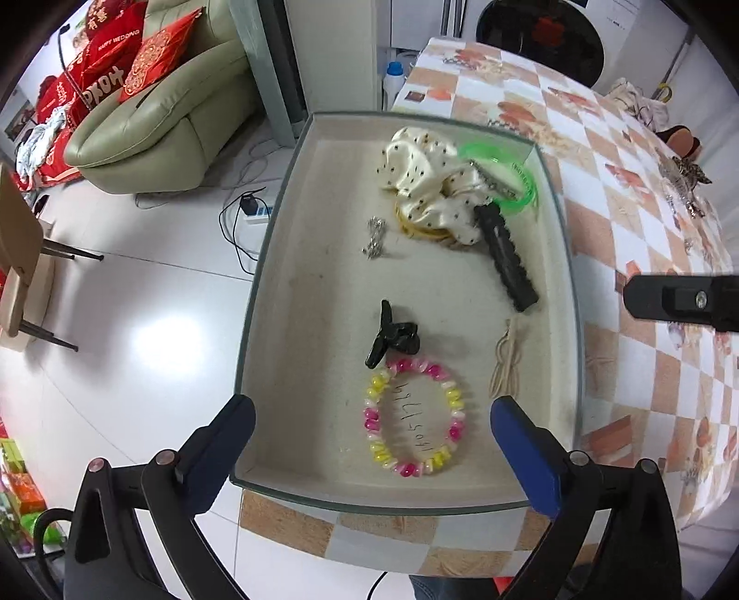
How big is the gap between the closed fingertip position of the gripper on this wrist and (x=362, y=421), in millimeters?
49

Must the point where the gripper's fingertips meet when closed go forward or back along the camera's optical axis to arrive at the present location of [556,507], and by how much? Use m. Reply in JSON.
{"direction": "back", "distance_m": 0.078}

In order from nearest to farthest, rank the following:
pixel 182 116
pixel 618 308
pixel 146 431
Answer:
pixel 618 308
pixel 182 116
pixel 146 431

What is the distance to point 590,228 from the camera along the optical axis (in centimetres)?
21.3

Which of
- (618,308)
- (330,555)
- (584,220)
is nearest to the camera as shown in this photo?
(330,555)

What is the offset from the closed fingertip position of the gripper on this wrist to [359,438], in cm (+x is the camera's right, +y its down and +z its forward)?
(-0.8, 4.1, 3.4)

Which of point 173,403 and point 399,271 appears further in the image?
point 173,403

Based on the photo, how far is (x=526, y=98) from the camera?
270 mm

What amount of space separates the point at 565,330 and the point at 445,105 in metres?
0.27

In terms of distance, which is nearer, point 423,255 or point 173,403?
point 423,255

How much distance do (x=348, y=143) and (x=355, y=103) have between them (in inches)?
32.68

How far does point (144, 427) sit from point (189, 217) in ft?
2.60

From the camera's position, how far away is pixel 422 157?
15.7 centimetres

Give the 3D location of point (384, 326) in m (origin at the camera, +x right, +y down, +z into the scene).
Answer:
(0.007, 0.006, 0.168)

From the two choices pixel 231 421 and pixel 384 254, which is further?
pixel 384 254

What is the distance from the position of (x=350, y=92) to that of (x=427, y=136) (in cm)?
87.9

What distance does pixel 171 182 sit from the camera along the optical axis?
0.71m

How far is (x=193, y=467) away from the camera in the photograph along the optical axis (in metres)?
0.06

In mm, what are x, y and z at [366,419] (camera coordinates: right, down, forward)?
(-4, 64, 166)

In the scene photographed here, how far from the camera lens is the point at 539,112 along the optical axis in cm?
26.2

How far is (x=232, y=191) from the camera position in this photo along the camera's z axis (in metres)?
0.90

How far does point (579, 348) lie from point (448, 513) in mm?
132

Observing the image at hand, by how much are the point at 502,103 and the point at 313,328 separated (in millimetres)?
357

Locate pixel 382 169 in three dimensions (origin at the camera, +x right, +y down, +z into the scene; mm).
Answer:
(7, -109, 193)

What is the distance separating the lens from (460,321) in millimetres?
184

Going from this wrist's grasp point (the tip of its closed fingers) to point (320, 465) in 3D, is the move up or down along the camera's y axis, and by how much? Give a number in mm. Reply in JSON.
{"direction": "down", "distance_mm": 60}

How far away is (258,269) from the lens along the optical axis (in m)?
0.16
